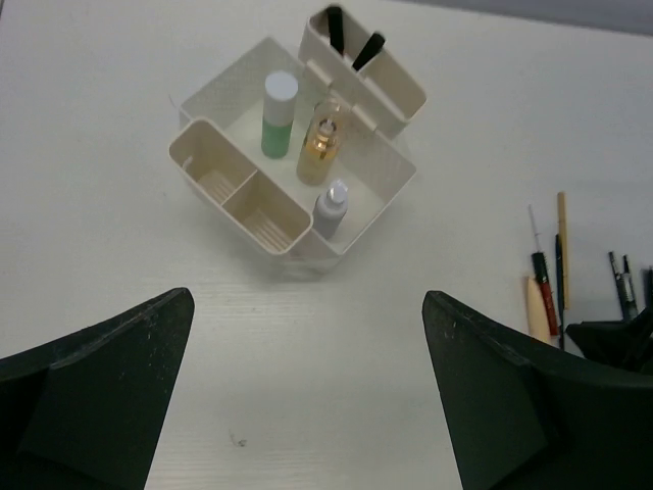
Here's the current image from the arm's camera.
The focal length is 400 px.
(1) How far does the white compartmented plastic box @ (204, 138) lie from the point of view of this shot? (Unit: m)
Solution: approx. 0.327 meters
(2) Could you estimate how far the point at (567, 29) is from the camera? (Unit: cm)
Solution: approx. 59.3 centimeters
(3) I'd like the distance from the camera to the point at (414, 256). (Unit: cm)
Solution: approx. 46.3 centimeters
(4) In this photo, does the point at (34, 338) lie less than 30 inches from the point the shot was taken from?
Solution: yep
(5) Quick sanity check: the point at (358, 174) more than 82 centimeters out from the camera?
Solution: nope
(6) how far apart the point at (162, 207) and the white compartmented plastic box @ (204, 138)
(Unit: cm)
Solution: approx. 13.5 centimeters
